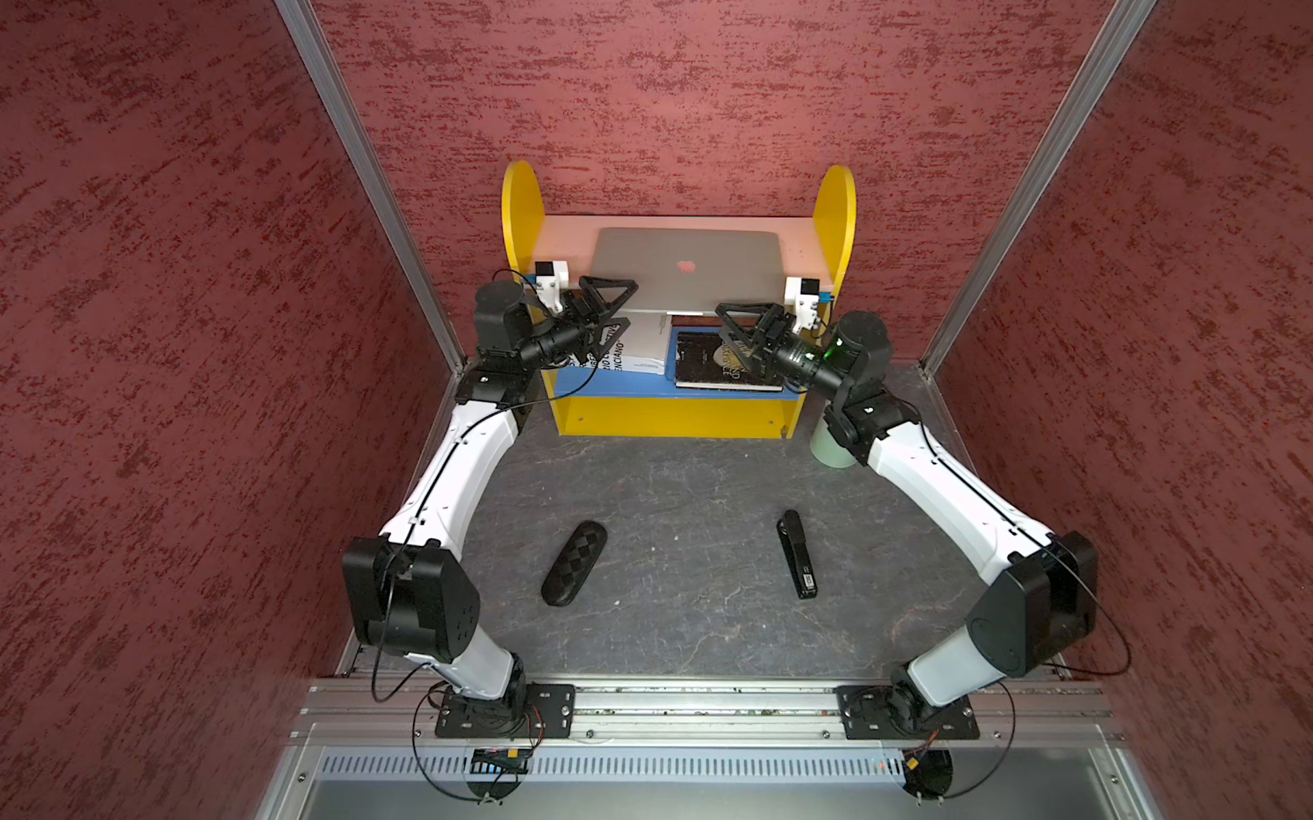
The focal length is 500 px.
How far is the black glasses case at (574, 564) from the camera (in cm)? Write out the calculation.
True size: about 15.6 cm
Endpoints: (551, 604), (598, 524)
Apparent size = sqrt((598 - 551)^2 + (604 - 524)^2) = 93 px
Distance = focal length * true size / apparent size = 500 * 15.6 / 93 = 83.9 cm
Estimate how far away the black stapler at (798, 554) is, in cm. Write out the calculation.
True size: about 14.9 cm
Endpoints: (785, 511), (811, 596)
Apparent size = sqrt((811 - 785)^2 + (596 - 511)^2) = 89 px
Distance = focal length * true size / apparent size = 500 * 14.9 / 89 = 83.7 cm
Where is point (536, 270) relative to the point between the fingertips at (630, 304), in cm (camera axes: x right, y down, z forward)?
-12.9, -4.1, -2.9
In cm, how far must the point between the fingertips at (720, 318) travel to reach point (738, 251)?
17.5
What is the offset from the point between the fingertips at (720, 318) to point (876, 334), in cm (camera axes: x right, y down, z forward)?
16.4, 4.3, -14.1
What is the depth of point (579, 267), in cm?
80.7
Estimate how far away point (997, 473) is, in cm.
102.5
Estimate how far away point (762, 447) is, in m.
1.07
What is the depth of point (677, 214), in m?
0.96
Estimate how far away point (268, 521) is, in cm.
68.8
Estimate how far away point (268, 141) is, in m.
0.69
